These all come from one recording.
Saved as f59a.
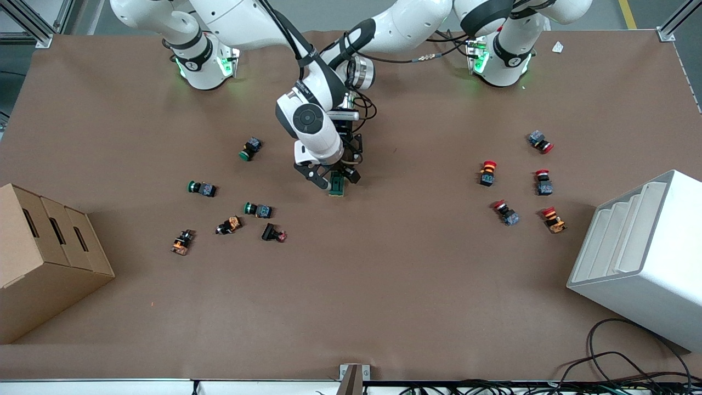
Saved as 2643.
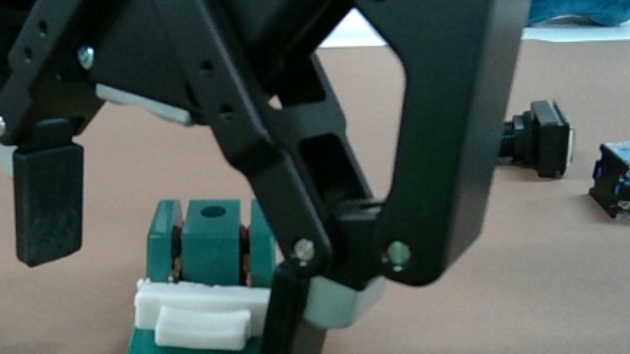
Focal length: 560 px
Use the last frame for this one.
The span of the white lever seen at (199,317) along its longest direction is 0.9 in.
